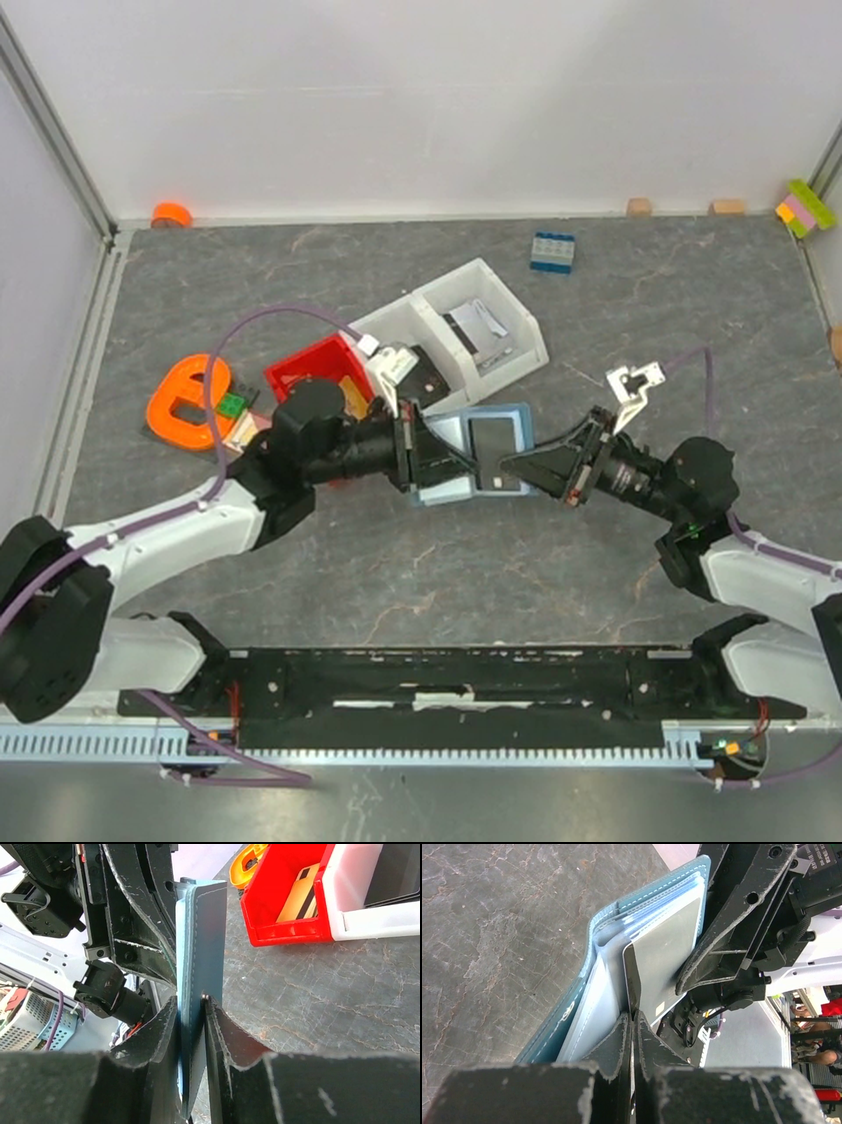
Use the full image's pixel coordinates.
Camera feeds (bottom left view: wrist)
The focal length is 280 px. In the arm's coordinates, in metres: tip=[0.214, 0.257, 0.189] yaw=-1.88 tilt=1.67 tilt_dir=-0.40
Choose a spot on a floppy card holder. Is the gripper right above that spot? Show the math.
Floppy card holder: at (201, 937)
Spot straight below the gripper: (337, 1101)
Gap right in the image ≈ 0.032 m (as if seen from straight overhead; perspective puts the point's pixel left of the landing spot)
Gap up in the image ≈ 0.002 m
Image right, in the arm's axes = (cos(yaw), sin(yaw)) = (cos(-1.88), sin(-1.88)) = (-0.304, -0.953)
Image up, in the arm's axes = (-sin(yaw), cos(yaw)) = (0.953, -0.304)
Move = gap right × image right + gap up × image up = 0.032 × (-0.304, -0.953) + 0.002 × (0.953, -0.304) = (-0.008, -0.031) m
Target = tip + move = (0.214, 0.257) + (-0.008, -0.031) = (0.206, 0.226) m
Length of the move = √((-0.008)² + (-0.031)²) = 0.032 m
Lined up (within 0.02 m)? 0.032 ≥ 0.02, so no
